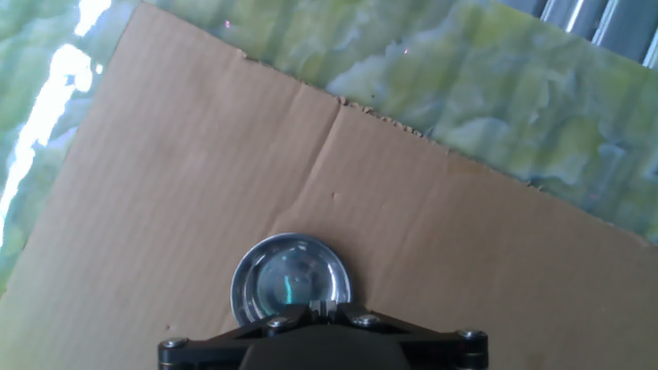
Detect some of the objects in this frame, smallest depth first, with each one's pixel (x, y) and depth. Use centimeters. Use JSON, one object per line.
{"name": "round metal bowl", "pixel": [282, 269], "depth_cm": 30.4}
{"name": "brown cardboard sheet", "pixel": [190, 152], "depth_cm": 30.5}

